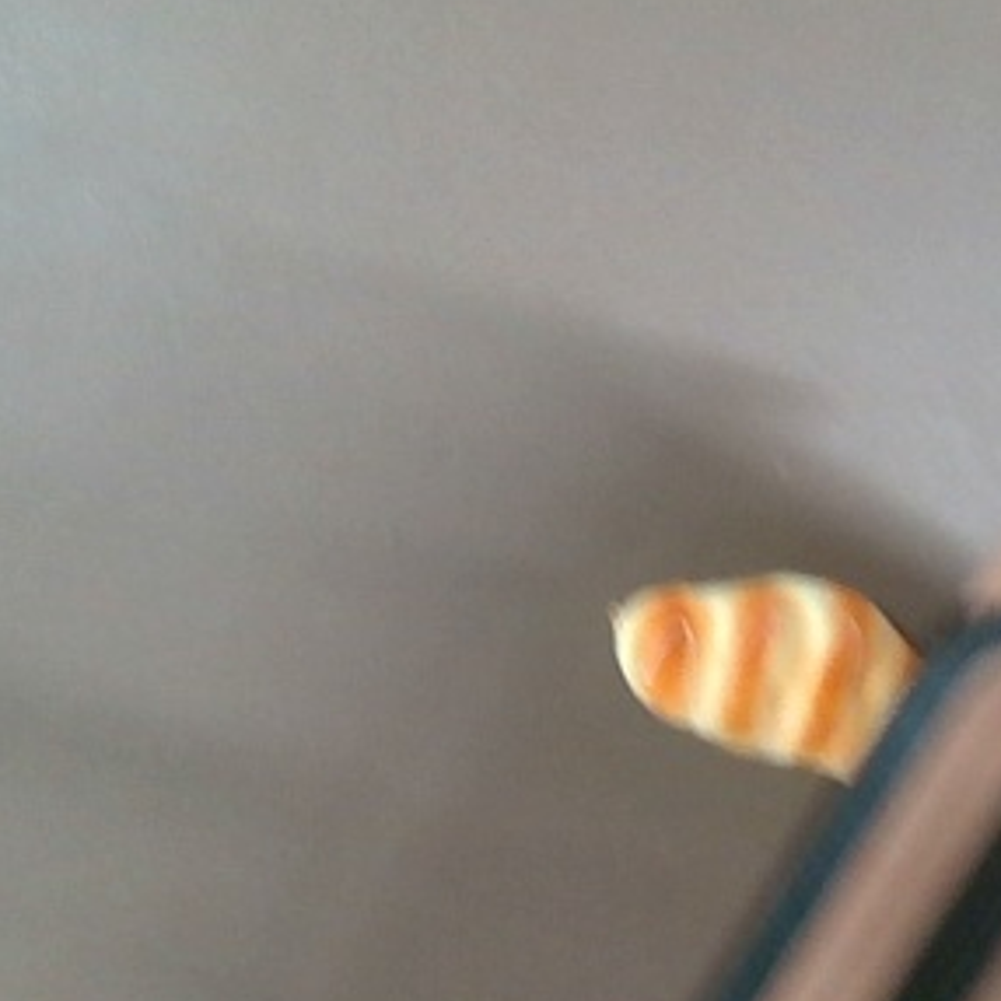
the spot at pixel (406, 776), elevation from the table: 0.000 m
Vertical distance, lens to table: 0.477 m
